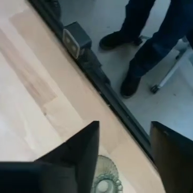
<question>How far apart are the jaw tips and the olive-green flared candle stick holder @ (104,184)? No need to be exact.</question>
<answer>around 0.21 metres</answer>
